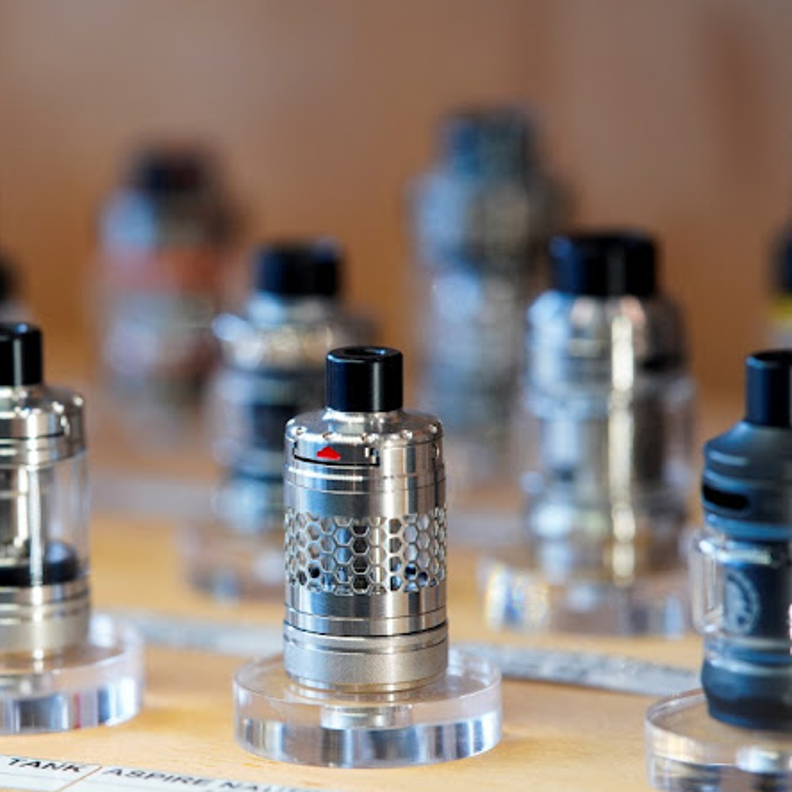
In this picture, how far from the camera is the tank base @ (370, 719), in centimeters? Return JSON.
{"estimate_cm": 48.4}

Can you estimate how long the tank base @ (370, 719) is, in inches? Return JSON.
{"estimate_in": 1.5}

